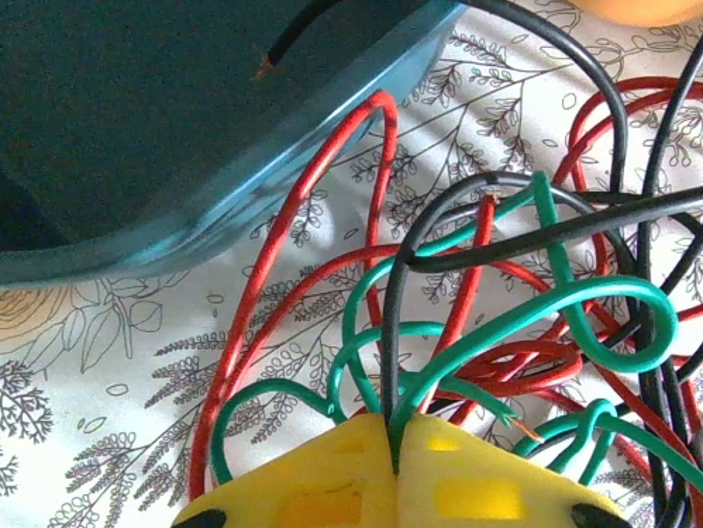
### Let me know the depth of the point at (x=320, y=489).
Roughly 7 centimeters

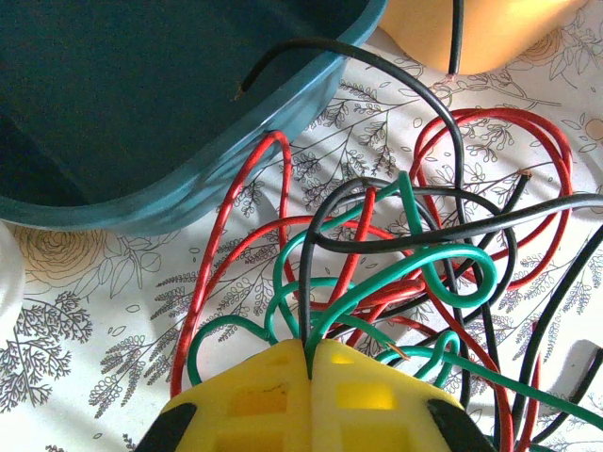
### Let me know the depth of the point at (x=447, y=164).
Roughly 18 centimeters

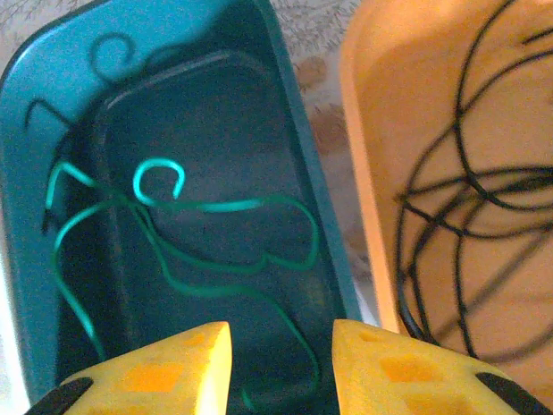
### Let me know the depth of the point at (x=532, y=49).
Roughly 18 centimeters

